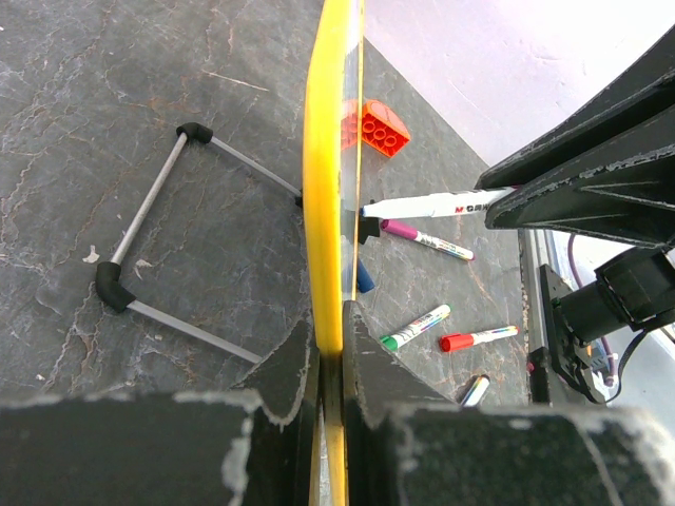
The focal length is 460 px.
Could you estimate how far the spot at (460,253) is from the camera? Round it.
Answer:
I'd say 48 cm.
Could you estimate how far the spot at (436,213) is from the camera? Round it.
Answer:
I'd say 19 cm.
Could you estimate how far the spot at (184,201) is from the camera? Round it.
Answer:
I'd say 28 cm.
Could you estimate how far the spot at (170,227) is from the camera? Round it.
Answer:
I'd say 27 cm.
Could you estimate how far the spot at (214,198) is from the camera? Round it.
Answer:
I'd say 30 cm.
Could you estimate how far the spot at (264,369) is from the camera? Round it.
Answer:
I'd say 9 cm.
